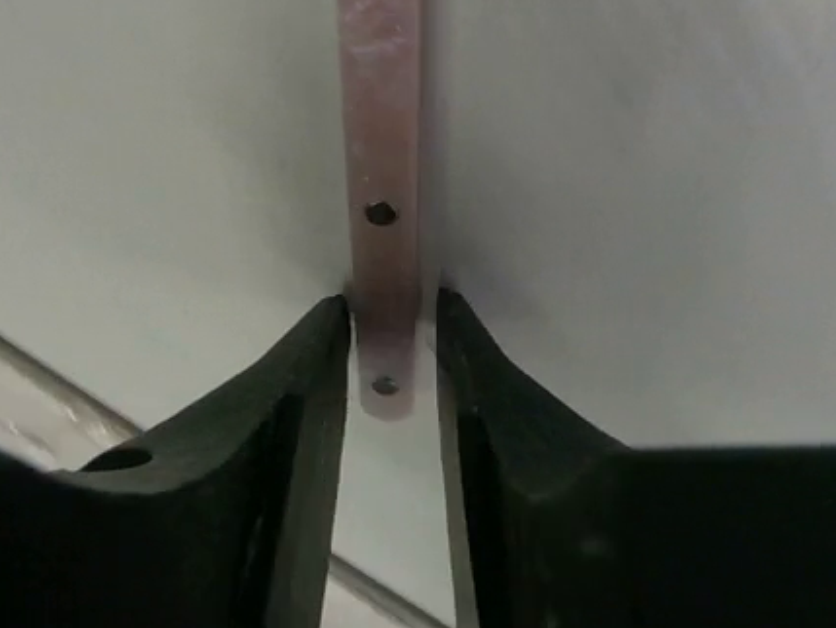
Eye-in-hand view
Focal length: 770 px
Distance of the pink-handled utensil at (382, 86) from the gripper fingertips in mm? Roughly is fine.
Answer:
About 53 millimetres.
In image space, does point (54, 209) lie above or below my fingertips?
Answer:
Above.
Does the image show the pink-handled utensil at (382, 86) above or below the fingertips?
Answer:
Above.
